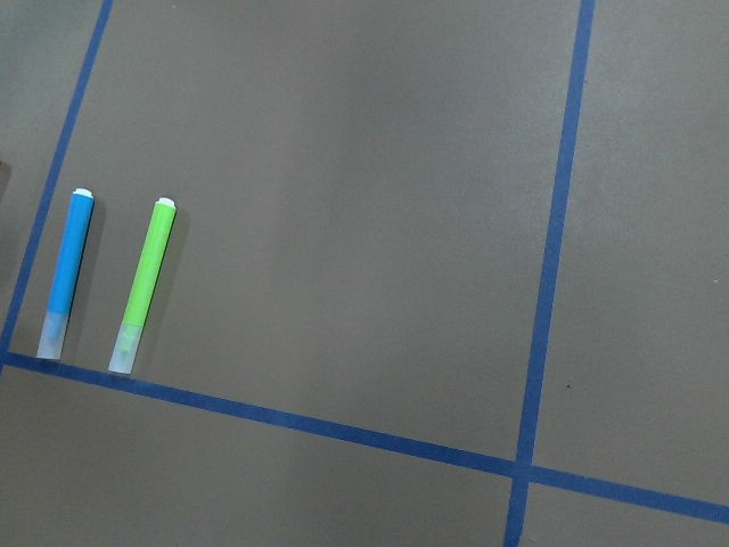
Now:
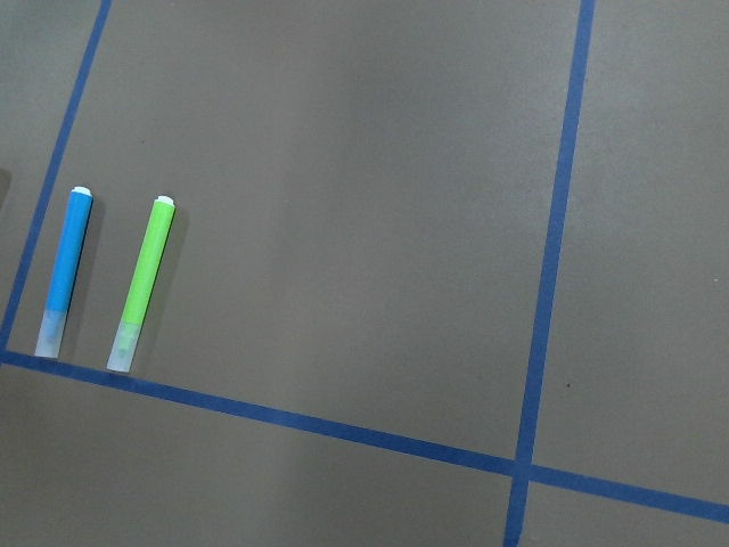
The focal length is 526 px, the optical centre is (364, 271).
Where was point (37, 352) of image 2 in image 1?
[39, 354]
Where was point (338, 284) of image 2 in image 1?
[339, 285]
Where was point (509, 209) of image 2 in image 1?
[509, 210]
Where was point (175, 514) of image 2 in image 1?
[177, 515]
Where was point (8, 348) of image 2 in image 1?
[9, 349]
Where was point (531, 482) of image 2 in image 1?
[531, 483]
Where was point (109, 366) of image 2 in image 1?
[111, 367]
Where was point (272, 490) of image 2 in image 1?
[273, 491]
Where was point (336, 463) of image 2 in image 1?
[337, 464]
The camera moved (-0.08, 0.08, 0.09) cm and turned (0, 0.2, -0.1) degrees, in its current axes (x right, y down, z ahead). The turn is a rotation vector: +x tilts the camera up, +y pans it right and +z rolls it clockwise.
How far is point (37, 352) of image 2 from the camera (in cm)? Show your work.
In image 1: (39, 354)
Lens distortion: small
Without the rotation = (39, 354) rotated by (0, -0.2, 0.1) degrees = (36, 354)
Parallax in y = 354 - 352 = 2 px, too small to triangulate
Estimated depth ~ 39.3 cm
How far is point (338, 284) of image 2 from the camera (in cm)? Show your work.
In image 1: (339, 285)
Lens distortion: small
Without the rotation = (339, 285) rotated by (0, -0.2, 0.1) degrees = (337, 285)
Parallax in x = 337 - 338 = -1 px, too small to triangulate
Estimated depth ~ 37.4 cm
